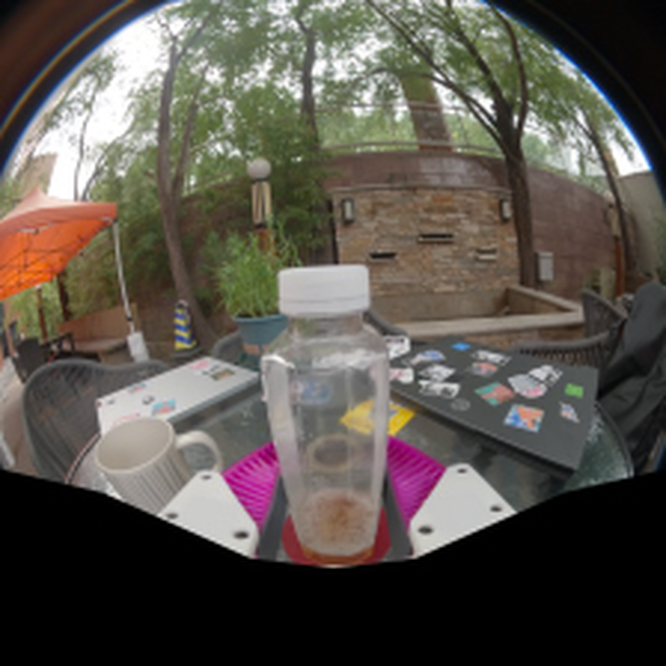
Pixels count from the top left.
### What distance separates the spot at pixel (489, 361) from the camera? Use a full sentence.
Relative to the camera, the spot at pixel (489, 361) sits at a depth of 0.373 meters.

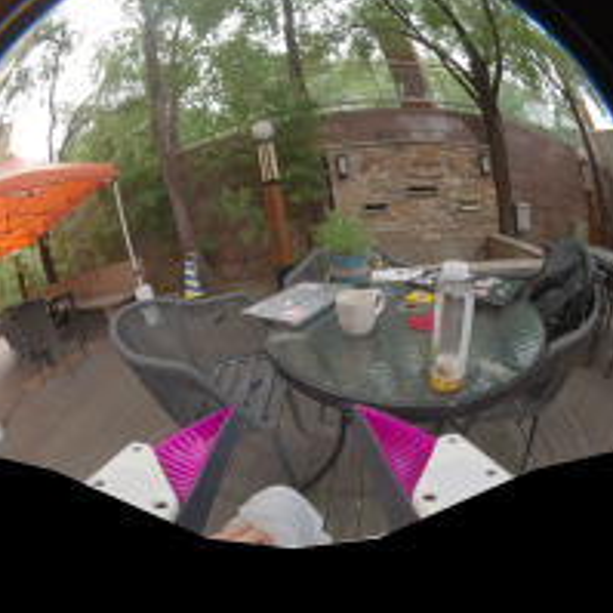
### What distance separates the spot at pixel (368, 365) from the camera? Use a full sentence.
Relative to the camera, the spot at pixel (368, 365) sits at a depth of 0.482 meters.

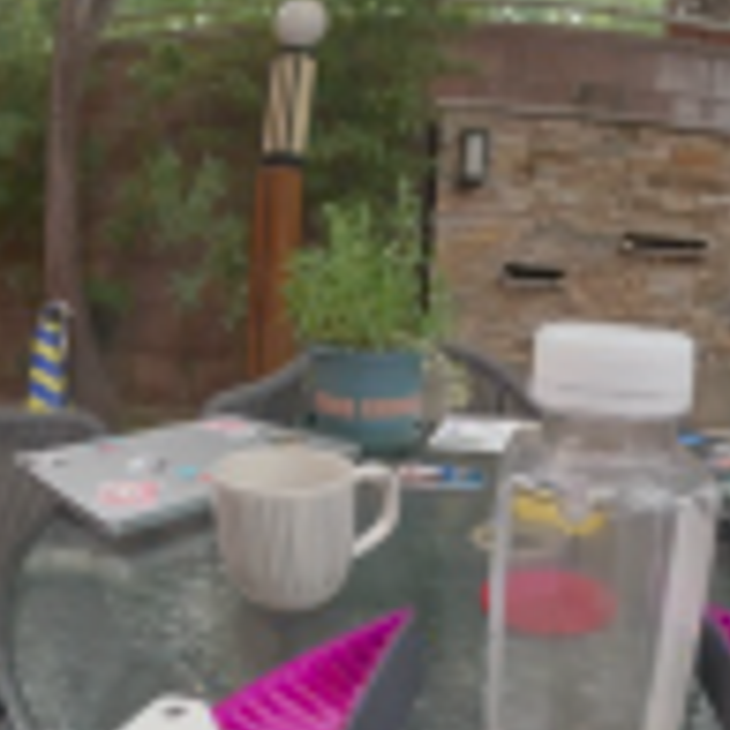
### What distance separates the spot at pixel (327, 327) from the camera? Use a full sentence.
Relative to the camera, the spot at pixel (327, 327) sits at a depth of 0.758 meters.

